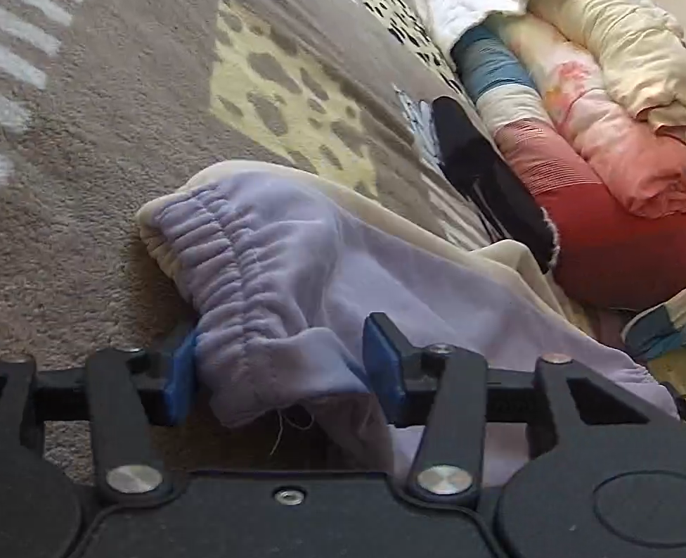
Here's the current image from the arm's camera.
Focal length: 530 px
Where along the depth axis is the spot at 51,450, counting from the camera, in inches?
4 inches
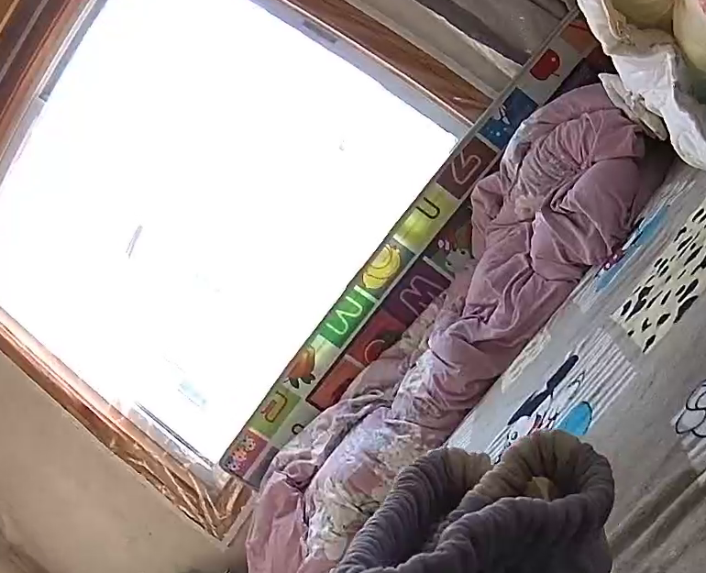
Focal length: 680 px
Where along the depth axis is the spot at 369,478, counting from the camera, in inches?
59 inches
